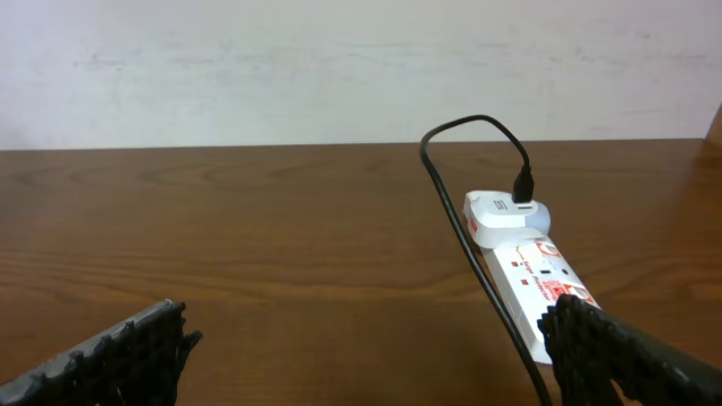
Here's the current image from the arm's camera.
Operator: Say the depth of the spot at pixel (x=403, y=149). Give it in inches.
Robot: 23.2 in from the camera.
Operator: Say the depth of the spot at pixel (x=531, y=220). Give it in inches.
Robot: 13.2 in from the camera.
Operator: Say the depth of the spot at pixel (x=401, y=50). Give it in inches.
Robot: 21.3 in from the camera.
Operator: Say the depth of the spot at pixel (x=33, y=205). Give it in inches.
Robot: 19.3 in from the camera.
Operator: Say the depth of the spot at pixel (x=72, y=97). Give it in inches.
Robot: 22.9 in from the camera.
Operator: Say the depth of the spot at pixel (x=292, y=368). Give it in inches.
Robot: 10.5 in from the camera.
